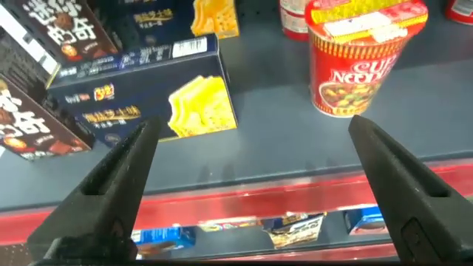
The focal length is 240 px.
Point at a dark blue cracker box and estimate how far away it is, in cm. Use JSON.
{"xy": [163, 80], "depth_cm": 21.8}
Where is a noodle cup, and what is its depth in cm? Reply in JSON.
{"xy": [362, 30], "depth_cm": 18.6}
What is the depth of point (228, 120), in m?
0.269
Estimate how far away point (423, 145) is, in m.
0.237
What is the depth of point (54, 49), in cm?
35.7
